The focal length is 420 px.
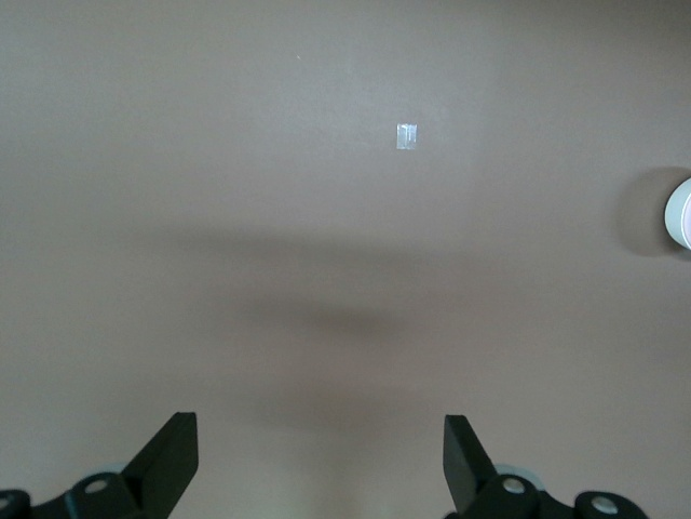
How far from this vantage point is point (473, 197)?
1.790ft

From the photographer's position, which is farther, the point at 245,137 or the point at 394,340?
the point at 394,340

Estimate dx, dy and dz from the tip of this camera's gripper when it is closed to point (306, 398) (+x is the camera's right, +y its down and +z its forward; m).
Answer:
(-0.052, 0.133, 0.444)

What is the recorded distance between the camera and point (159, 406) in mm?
608

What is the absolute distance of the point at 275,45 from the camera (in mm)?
500

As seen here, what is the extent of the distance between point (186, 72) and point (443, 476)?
26.40 inches

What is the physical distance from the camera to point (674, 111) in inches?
20.62

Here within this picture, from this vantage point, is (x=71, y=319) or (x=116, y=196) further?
(x=71, y=319)

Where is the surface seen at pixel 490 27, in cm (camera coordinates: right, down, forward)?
(17.1, -28.4, 49.9)

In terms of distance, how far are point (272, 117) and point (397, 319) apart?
0.31 m

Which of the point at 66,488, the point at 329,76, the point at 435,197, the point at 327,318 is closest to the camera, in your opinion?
the point at 329,76

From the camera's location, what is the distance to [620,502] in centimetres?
9.4

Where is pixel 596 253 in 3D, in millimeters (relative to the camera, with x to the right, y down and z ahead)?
(337, -14, 566)

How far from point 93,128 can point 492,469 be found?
1.920 ft

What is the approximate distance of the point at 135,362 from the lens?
0.59 meters

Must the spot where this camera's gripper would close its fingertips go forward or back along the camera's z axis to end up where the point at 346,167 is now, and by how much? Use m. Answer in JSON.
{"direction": "forward", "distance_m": 0.370}

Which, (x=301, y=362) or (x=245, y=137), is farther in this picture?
(x=301, y=362)

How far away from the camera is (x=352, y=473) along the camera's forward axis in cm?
64.1

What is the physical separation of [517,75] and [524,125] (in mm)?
61

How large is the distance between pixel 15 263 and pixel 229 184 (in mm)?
311

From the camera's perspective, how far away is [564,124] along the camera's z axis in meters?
0.53

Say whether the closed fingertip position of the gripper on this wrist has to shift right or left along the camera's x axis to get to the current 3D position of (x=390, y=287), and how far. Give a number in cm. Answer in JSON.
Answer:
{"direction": "right", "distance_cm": 6.7}

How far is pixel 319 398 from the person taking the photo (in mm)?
609

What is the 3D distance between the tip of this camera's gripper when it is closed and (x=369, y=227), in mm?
406

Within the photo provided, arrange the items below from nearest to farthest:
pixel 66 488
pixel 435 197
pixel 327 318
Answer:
pixel 435 197 < pixel 327 318 < pixel 66 488

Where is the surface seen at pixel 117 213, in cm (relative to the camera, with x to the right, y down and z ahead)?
(-30.3, -6.6, 54.3)

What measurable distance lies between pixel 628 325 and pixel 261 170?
0.55 m
